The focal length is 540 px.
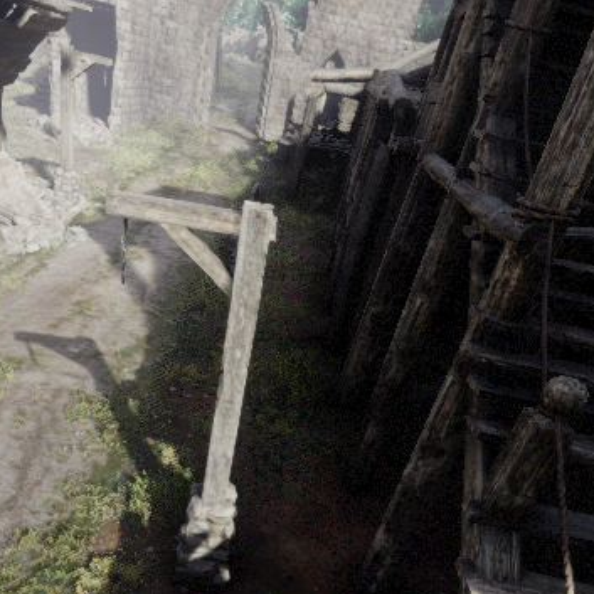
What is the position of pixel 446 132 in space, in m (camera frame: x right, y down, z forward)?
(2.31, -2.47, 8.88)

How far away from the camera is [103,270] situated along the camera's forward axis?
14563mm

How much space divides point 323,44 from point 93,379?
1107 inches

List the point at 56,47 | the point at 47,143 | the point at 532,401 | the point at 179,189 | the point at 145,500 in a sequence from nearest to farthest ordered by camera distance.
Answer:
the point at 532,401
the point at 145,500
the point at 179,189
the point at 47,143
the point at 56,47

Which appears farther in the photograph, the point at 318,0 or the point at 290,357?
the point at 318,0

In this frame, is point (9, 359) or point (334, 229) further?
point (334, 229)

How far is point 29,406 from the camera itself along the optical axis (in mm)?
9006

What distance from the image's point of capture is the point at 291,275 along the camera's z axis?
1719 cm

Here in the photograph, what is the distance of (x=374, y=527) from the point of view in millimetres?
7983

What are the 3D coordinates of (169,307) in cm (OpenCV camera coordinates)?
(-322, 33, 1354)

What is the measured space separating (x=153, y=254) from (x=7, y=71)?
5884 mm

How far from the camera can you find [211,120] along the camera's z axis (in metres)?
35.8

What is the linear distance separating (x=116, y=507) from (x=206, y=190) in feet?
55.7

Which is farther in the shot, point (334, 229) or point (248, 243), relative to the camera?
point (334, 229)

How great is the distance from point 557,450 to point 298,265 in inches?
579

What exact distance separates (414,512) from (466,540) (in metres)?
1.71

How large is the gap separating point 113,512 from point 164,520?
739 millimetres

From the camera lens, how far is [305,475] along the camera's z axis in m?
8.91

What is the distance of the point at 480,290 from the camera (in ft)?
17.8

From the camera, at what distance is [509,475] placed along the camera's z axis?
391 cm

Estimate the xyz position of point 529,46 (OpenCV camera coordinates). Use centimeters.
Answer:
(246, -260, 626)

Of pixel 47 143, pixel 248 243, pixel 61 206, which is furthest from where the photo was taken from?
pixel 47 143

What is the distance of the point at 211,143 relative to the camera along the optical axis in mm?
30655
